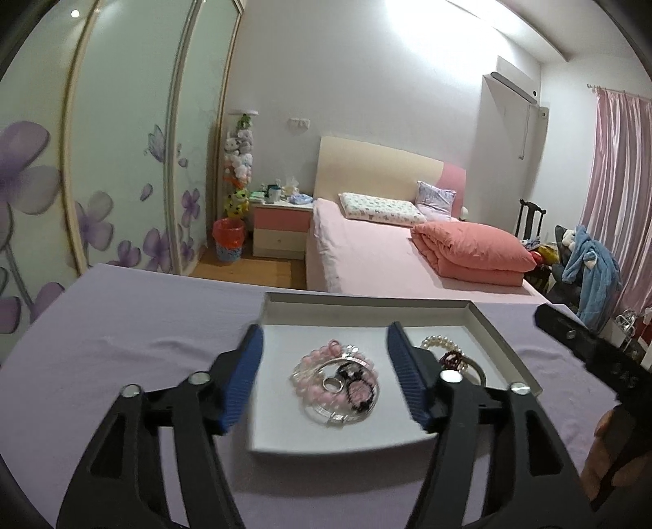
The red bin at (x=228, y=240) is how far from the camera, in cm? 180.6
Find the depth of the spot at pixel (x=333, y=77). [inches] 67.0
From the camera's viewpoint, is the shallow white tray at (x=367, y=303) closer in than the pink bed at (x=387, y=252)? yes
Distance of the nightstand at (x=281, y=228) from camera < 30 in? no
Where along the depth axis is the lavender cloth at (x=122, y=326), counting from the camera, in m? 0.243
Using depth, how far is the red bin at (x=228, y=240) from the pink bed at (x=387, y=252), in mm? 1170
